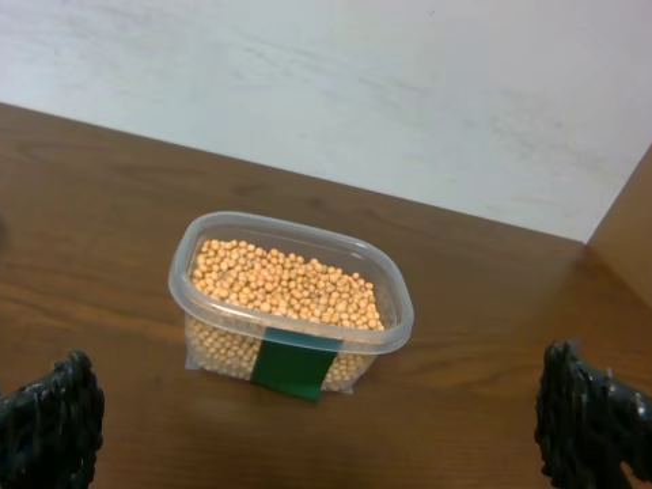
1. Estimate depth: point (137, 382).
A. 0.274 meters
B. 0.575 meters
A
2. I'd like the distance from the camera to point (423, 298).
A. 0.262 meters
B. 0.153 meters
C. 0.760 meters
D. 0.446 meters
D
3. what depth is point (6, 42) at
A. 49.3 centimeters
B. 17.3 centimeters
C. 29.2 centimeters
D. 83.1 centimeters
A
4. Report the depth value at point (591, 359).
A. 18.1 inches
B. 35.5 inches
A
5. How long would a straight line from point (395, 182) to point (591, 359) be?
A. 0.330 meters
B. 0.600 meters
A
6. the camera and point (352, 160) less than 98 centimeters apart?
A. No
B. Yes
B
